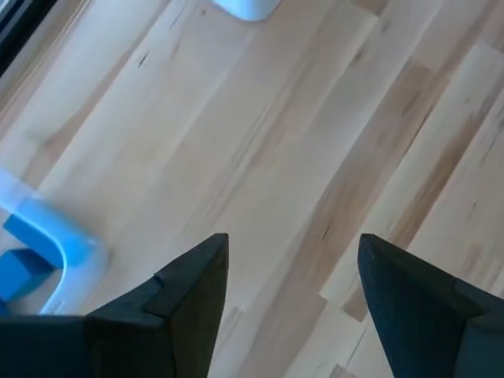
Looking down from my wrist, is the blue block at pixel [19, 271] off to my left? yes
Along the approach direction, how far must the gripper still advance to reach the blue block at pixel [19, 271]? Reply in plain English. Approx. 136 mm.
